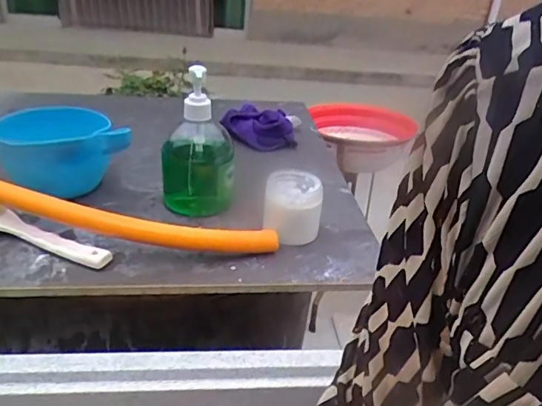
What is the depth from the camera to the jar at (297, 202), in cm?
58.1
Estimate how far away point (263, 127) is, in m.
0.834
